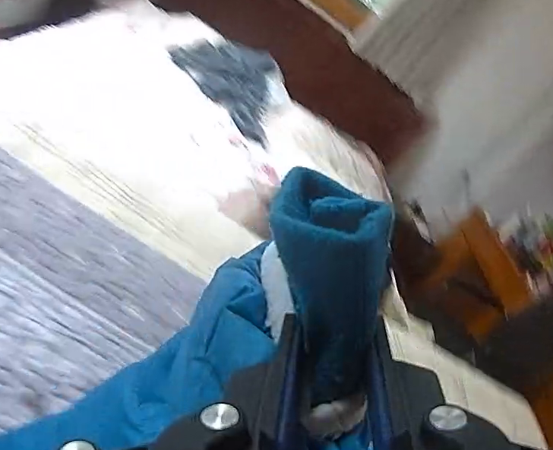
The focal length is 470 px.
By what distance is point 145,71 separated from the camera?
183.5cm

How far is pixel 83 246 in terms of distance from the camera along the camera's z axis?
0.55 metres

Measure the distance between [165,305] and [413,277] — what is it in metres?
2.75

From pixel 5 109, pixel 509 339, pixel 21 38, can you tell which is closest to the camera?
pixel 5 109

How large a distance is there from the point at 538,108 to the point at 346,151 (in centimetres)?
146.9

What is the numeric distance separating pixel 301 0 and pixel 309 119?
0.75 meters

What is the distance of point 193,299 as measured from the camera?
61.5cm

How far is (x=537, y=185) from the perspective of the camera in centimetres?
301.7

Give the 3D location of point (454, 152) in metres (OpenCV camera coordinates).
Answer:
(1.198, -0.492, 2.968)

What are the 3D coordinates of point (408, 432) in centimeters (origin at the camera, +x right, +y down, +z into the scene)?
(2.3, 3.8, 7.7)

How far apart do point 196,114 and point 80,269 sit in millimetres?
1455

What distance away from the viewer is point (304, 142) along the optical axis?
2.35m

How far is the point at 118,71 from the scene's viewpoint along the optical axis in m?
1.68

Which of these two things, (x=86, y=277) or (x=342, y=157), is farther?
(x=342, y=157)

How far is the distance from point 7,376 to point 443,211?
3172mm

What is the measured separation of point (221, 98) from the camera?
2146mm

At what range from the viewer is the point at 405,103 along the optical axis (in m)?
2.75

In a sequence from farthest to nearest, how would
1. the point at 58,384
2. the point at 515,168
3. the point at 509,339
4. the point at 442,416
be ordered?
the point at 515,168 → the point at 509,339 → the point at 58,384 → the point at 442,416

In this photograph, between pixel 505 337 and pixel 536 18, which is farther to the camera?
pixel 536 18

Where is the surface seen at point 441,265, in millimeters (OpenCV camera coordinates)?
(1113, 280, 3015)

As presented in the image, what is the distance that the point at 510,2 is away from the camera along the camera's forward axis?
2.42 meters

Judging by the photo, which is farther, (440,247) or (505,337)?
(440,247)
